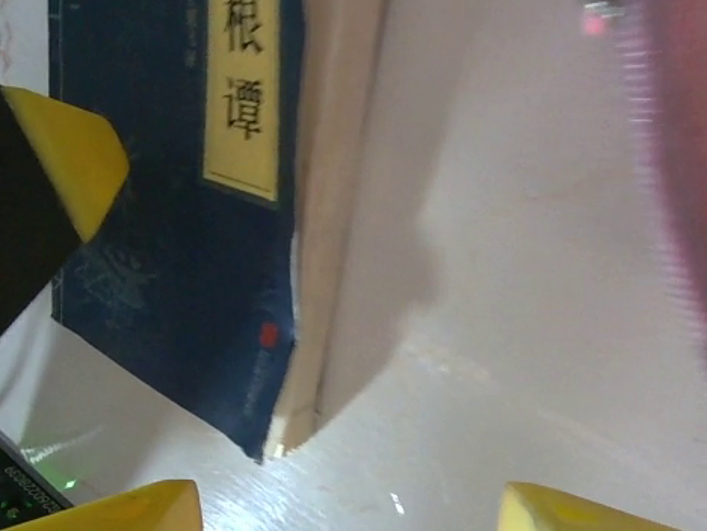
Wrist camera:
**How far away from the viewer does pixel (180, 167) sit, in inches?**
It's roughly 7.2in from the lens.

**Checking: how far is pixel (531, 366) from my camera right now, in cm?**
15.3cm from the camera.

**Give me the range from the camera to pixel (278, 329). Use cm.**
I'd say 17.4cm.

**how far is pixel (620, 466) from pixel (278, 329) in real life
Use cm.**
About 9.8cm apart.

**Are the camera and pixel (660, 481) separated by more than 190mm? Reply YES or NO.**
NO

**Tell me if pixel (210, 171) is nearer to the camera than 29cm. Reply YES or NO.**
YES

